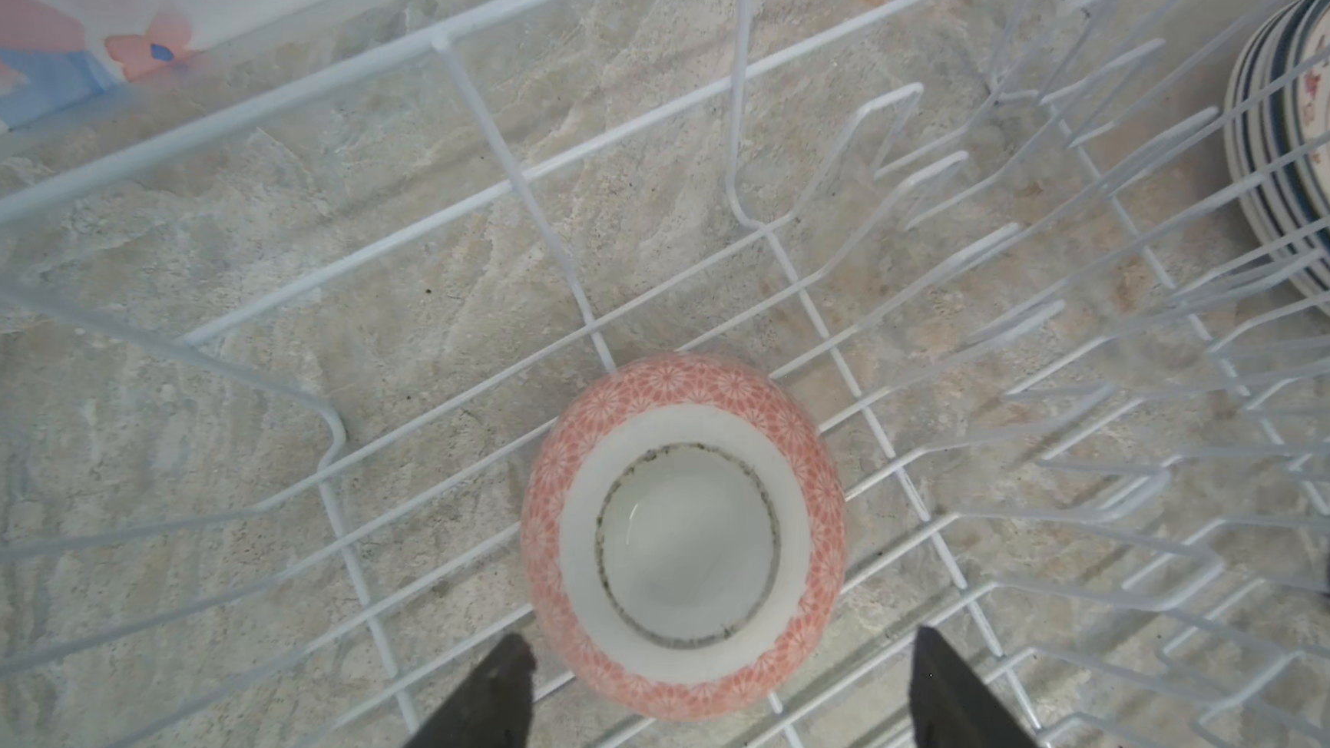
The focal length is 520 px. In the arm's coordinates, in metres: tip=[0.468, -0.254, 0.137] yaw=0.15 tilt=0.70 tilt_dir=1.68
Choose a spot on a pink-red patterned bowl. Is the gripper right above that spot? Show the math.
Pink-red patterned bowl: pixel (683, 538)
Where the gripper would land: (701, 617)
Gap right in the picture ≈ -0.005 m
Gap up in the picture ≈ 0.018 m
Picture right, in the arm's axes = (cos(yaw), sin(yaw)) = (cos(0.15), sin(0.15)) = (0.989, 0.149)
Picture up, in the arm's axes = (-sin(yaw), cos(yaw)) = (-0.149, 0.989)
Move = gap right × picture right + gap up × picture up = -0.005 × (0.989, 0.149) + 0.018 × (-0.149, 0.989) = (-0.008, 0.017) m
Target = tip + move = (0.468, -0.254) + (-0.008, 0.017) = (0.460, -0.237) m
Length of the move = √((-0.008)² + 0.017²) = 0.019 m
Lined up (within 0.02 m)? 0.019 < 0.02, so yes
